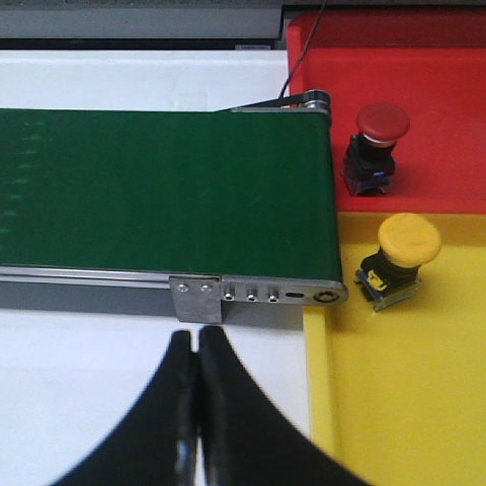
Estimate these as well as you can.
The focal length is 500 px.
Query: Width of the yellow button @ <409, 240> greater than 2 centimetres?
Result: yes
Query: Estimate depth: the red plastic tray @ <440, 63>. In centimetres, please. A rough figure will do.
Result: It's 52 centimetres away.
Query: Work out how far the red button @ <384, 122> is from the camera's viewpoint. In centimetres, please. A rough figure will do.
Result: I'd estimate 37 centimetres.
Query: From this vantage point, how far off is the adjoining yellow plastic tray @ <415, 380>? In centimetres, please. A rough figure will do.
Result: Somewhere near 34 centimetres.
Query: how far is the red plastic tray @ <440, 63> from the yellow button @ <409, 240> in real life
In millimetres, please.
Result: I'd say 294 millimetres.
